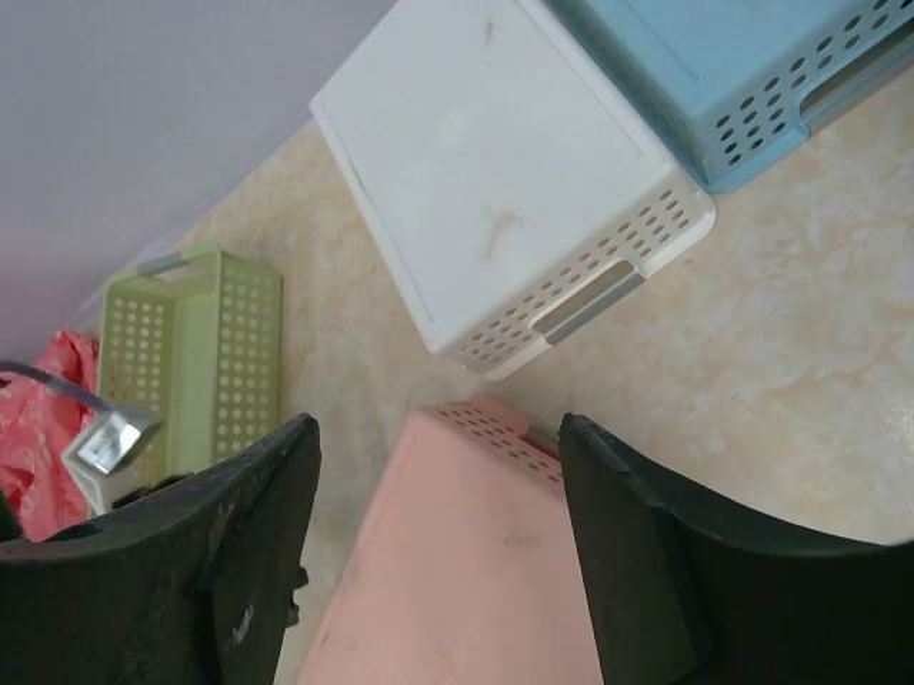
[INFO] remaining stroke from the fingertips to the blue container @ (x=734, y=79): 8.6 inches.
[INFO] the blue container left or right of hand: Right.
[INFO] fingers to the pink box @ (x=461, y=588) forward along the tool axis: 1.0 inches.
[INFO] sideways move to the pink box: 0.3 inches to the right.
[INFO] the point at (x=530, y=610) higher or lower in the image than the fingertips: Lower.
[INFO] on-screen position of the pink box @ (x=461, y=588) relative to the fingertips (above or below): Below.
